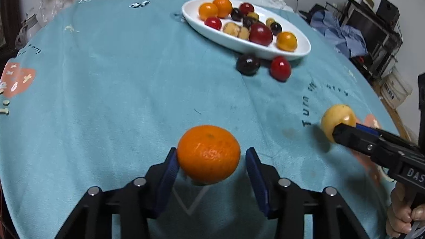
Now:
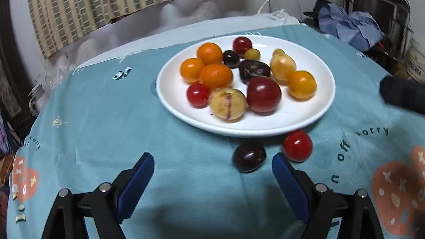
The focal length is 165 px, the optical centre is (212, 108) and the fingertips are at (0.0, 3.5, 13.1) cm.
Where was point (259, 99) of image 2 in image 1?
[258, 35]
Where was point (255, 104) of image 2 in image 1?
[255, 38]
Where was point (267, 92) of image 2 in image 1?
[264, 33]
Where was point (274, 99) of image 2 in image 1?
[267, 39]
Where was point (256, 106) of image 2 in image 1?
[255, 39]
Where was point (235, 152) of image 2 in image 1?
[237, 60]
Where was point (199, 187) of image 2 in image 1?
[210, 75]
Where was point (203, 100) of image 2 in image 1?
[217, 27]
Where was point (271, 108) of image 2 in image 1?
[264, 44]
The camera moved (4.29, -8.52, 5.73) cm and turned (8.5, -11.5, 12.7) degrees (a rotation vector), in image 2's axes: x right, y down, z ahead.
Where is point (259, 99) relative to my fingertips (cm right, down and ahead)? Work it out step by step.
Same point in image 1: (258, 35)
Lens distortion: too large to triangulate
Depth by eye ≈ 16.5 cm
Right of the camera ≈ 4.9 cm
Down from the camera ≈ -1.0 cm
From the fingertips = (right, down, depth) − fingertips = (4.9, -1.0, 16.5) − (0.0, 3.5, 13.1) = (4.9, -4.5, 3.4) cm
Between the fingers? no
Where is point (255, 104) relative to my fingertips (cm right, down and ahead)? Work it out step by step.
Same point in image 1: (255, 38)
Lens distortion: too large to triangulate
Depth by eye ≈ 17.0 cm
Right of the camera ≈ 4.6 cm
Down from the camera ≈ -0.4 cm
From the fingertips = (right, down, depth) − fingertips = (4.6, -0.4, 17.0) − (0.0, 3.5, 13.1) = (4.6, -3.9, 3.9) cm
Between the fingers? no
